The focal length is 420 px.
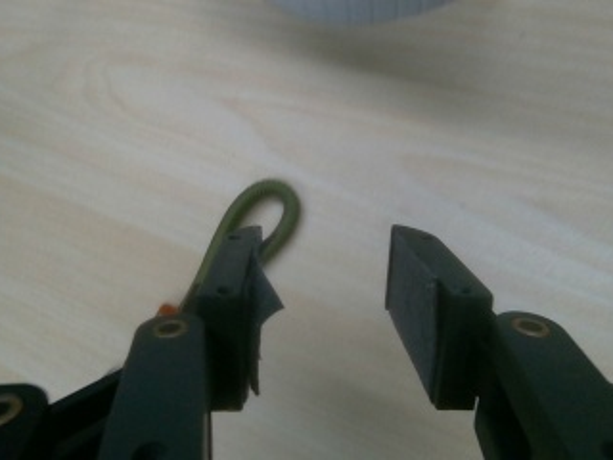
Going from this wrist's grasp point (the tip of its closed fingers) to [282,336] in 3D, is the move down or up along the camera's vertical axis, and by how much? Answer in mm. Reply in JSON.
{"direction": "down", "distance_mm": 36}

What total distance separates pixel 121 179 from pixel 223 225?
5.9 centimetres

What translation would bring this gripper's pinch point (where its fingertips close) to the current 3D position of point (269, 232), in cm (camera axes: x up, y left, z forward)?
(0.5, 2.0, 6.2)

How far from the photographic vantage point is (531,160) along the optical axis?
15.9 cm

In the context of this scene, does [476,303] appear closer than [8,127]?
Yes

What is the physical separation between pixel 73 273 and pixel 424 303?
16.9 cm

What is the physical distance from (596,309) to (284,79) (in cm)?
15.0

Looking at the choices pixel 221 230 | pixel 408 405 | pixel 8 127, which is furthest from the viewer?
pixel 8 127

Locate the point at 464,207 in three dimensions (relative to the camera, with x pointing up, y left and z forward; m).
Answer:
(0.008, -0.060, 0.161)

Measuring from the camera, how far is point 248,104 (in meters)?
0.19

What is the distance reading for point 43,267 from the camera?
19.3 cm

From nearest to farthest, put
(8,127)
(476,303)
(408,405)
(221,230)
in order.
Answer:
(476,303), (408,405), (221,230), (8,127)

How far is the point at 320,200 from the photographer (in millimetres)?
172

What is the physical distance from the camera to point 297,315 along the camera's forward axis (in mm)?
166

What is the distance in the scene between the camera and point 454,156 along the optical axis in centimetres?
16.5

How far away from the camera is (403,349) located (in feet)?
0.51

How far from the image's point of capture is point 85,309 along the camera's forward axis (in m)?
0.18

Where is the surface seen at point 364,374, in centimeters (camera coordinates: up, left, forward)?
(-5.4, -2.2, 15.7)

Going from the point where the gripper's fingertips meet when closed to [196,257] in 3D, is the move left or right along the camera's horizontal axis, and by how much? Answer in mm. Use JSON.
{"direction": "left", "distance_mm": 52}

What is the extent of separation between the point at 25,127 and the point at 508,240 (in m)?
0.23

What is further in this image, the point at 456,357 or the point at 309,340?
the point at 309,340

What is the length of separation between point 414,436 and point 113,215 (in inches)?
6.18

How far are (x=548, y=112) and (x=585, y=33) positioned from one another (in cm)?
3.4

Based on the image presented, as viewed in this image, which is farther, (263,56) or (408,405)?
(263,56)

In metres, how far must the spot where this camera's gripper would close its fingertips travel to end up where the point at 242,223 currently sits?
0.07

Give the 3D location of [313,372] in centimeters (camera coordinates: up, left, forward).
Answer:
(-5.5, -0.2, 16.1)

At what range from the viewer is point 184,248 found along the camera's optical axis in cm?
18.0
